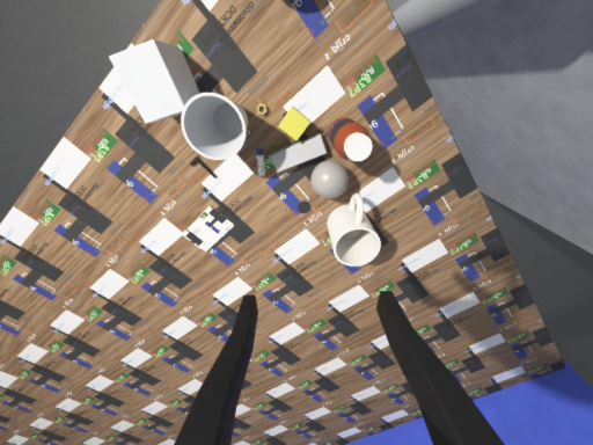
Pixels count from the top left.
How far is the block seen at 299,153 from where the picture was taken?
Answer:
36.4 centimetres
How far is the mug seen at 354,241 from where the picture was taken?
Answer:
44.1 centimetres
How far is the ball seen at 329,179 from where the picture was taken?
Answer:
34.5 centimetres
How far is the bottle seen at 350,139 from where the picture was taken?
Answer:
27.4 centimetres
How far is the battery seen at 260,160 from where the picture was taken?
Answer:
37.5 centimetres
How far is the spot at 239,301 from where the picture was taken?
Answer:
53.5 centimetres
